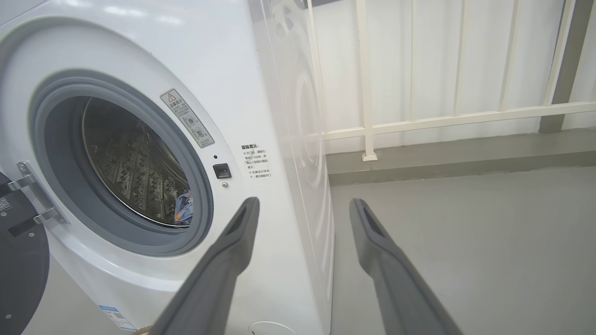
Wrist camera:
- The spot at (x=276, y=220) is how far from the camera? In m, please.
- approx. 0.332m
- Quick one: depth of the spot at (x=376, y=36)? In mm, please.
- approx. 1003mm
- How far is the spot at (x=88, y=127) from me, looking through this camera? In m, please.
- approx. 0.453m
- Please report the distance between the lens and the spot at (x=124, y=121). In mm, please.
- approx. 635mm
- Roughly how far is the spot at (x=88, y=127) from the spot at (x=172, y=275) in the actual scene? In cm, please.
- approx. 35.2cm
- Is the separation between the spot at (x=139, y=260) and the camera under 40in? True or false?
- true
